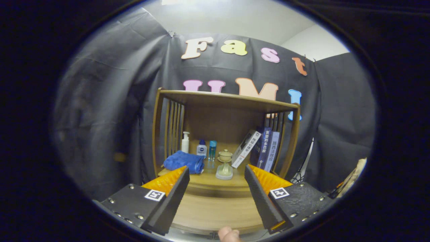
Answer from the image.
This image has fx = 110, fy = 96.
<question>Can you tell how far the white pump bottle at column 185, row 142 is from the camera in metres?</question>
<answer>0.62 meters</answer>
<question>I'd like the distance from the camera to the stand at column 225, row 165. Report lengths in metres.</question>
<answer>0.46 meters</answer>
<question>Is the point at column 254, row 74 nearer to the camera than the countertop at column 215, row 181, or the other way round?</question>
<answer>the countertop at column 215, row 181</answer>
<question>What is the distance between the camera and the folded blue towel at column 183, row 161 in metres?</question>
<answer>0.44 meters</answer>
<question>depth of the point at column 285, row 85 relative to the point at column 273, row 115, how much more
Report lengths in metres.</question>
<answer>0.16 meters</answer>
